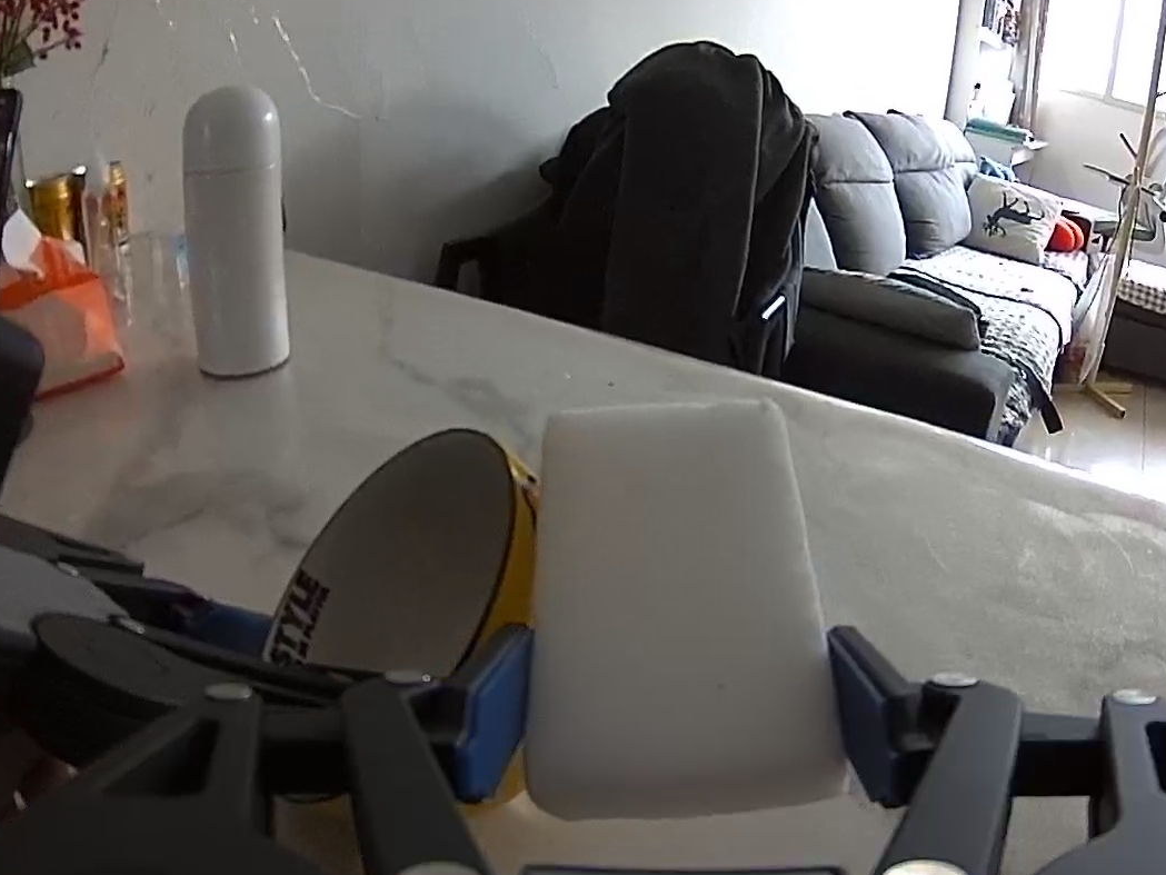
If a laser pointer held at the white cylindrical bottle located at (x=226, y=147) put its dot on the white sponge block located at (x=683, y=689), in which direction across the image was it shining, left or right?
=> right
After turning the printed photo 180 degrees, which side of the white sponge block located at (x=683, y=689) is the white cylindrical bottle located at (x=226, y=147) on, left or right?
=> right
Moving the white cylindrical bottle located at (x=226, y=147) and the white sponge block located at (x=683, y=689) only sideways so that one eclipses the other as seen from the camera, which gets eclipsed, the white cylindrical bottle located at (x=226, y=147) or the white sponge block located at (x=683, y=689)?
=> the white cylindrical bottle
